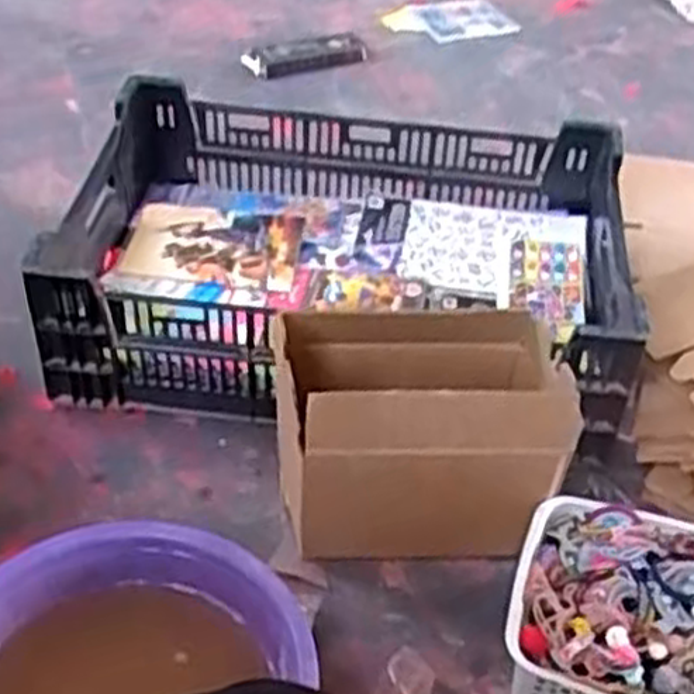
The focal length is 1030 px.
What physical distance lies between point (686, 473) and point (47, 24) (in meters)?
1.329

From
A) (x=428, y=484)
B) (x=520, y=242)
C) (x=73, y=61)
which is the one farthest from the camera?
(x=73, y=61)

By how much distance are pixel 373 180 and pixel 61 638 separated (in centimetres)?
69.9

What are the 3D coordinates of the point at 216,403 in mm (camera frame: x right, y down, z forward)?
(-138, 59, 1081)

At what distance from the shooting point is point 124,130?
1.225 meters

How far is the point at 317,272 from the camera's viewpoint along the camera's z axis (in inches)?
46.71

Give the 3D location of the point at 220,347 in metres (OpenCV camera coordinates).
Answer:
(-0.128, 0.000, 1.041)

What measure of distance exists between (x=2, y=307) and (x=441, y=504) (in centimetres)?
61.6

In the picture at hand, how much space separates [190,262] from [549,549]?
0.546 meters

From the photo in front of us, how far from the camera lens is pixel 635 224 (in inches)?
52.46

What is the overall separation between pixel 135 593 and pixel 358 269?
0.495 metres

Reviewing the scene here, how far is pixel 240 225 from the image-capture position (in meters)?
1.238

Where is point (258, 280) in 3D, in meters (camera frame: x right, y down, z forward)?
(-0.102, -0.076, 1.187)

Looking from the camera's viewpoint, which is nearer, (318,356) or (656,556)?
(656,556)

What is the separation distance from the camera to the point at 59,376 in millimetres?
1086

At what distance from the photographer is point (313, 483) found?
0.885 m

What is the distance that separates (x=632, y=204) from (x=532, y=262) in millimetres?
258

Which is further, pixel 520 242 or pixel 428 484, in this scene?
pixel 520 242

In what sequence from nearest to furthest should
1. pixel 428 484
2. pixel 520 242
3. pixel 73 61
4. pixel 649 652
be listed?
pixel 649 652
pixel 428 484
pixel 520 242
pixel 73 61

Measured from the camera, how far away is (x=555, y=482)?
89.2 cm

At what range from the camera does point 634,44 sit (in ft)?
6.063

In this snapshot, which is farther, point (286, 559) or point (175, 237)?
point (175, 237)

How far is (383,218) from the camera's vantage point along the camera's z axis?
4.209 feet
